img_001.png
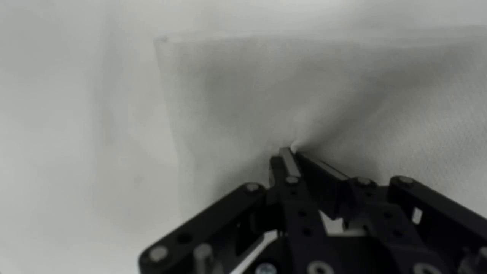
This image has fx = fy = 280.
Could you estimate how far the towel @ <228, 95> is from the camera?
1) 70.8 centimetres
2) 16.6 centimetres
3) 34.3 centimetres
2
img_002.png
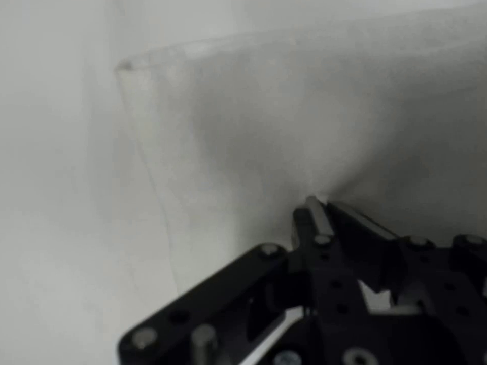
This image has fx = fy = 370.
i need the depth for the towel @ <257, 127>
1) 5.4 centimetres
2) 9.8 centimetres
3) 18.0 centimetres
3
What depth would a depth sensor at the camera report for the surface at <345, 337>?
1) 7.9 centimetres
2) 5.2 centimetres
1
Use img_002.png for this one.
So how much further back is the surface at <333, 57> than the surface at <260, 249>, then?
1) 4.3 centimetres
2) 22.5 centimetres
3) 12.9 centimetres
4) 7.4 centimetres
1
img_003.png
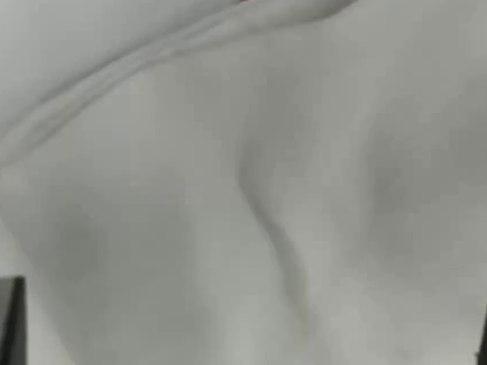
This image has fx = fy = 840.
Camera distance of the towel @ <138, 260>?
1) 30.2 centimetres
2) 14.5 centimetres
1
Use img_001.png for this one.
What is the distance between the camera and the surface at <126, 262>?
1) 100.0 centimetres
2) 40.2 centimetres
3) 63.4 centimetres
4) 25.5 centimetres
4
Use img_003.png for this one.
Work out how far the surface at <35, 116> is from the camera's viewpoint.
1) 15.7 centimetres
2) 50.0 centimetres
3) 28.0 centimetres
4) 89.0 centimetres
3
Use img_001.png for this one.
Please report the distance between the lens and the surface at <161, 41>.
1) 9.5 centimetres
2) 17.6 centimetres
2
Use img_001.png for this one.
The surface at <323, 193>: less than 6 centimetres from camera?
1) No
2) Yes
1
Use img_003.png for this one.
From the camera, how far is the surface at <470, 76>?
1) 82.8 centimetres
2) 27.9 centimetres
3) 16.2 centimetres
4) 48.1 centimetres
2
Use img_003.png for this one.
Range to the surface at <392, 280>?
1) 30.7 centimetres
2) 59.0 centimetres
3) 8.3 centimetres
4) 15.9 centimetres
1
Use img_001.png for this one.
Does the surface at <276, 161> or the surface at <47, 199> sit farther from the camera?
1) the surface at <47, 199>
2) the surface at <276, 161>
1
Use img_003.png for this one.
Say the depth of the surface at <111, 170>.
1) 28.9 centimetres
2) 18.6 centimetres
1
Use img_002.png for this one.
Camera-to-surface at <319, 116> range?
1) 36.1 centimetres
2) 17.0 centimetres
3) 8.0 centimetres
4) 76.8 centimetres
2
